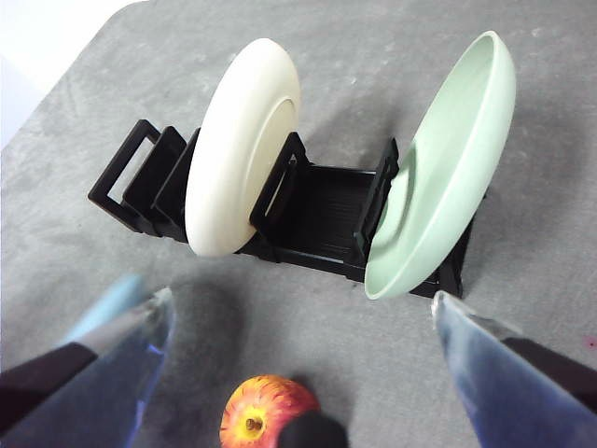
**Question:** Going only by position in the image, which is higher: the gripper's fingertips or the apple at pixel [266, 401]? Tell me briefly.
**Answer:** The gripper's fingertips are higher in the image.

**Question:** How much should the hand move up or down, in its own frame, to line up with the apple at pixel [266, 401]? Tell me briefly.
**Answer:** It's 15.2 cm down.

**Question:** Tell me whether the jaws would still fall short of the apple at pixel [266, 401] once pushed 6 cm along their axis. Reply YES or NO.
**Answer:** YES

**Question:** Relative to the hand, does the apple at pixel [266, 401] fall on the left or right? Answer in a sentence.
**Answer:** Measured against the claw, the apple at pixel [266, 401] lies left.

